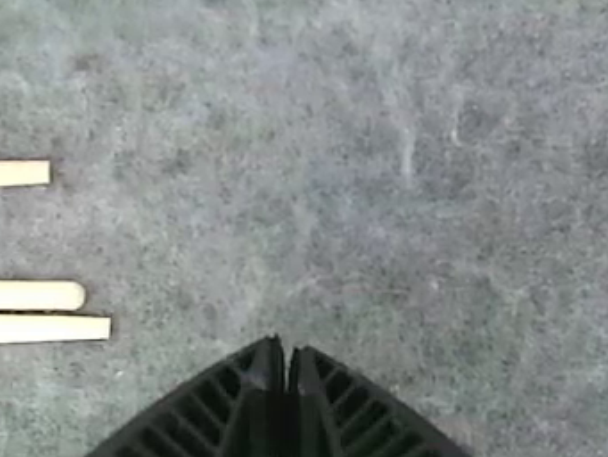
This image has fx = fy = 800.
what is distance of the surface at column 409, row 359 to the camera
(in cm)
16 cm
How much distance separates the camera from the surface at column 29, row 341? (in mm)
157 mm
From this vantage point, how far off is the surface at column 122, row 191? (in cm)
16 cm
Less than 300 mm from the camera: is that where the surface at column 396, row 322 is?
Yes
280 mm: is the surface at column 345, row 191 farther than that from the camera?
No
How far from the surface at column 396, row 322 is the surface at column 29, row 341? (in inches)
3 in
